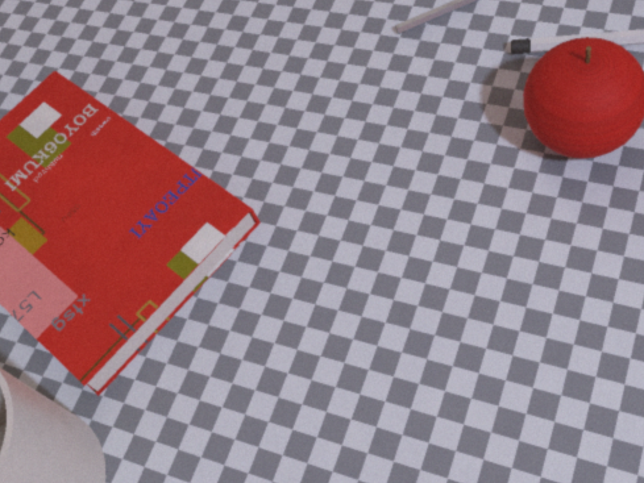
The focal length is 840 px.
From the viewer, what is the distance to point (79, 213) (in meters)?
0.49

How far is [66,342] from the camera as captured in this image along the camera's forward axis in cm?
45.2

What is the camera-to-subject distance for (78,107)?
535 mm

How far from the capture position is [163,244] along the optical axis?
46.9 centimetres

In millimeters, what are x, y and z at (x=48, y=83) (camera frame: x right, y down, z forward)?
(-179, -104, 552)

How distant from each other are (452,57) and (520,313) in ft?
0.57

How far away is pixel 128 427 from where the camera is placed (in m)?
0.44

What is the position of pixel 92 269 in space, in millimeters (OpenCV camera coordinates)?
(-128, 15, 472)

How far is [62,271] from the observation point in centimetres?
47.5

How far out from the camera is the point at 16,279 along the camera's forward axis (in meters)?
0.48

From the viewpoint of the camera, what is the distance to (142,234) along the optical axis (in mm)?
475

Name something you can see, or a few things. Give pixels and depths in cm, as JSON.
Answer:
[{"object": "book", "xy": [82, 227], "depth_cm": 48.8}, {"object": "pencil", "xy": [615, 36], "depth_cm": 48.0}]
